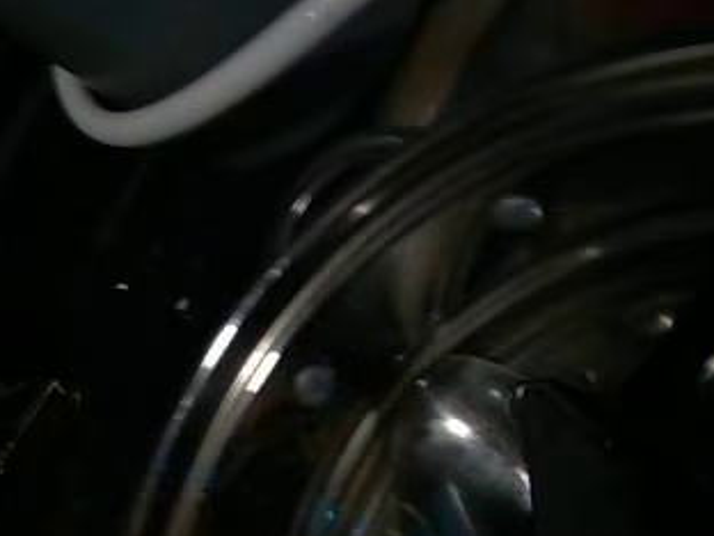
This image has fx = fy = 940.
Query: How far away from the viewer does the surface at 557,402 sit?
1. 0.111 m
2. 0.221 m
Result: 1
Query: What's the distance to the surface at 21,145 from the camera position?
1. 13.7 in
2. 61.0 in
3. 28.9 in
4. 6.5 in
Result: 1
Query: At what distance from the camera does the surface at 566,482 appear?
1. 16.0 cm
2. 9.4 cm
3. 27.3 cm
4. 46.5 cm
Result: 2
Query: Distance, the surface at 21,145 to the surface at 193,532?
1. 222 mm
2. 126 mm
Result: 1
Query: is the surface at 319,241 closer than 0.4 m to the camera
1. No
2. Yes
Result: 2
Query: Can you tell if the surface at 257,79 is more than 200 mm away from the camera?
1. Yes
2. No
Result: 1
